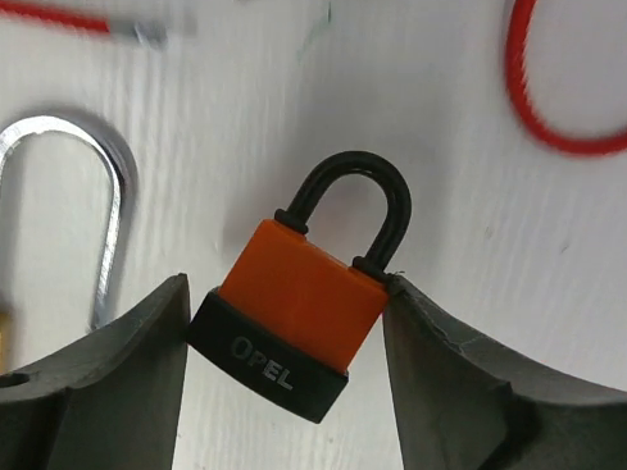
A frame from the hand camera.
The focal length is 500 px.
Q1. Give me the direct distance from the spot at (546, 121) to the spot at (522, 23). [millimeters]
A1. 30

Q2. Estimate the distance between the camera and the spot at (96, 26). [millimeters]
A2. 142

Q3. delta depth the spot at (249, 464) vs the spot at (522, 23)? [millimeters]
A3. 70

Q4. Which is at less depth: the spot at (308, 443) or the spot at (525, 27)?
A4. spot at (525, 27)

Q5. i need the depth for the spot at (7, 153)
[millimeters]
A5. 158

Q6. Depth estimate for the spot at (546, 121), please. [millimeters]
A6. 152

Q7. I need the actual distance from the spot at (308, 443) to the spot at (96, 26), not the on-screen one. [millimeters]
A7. 169

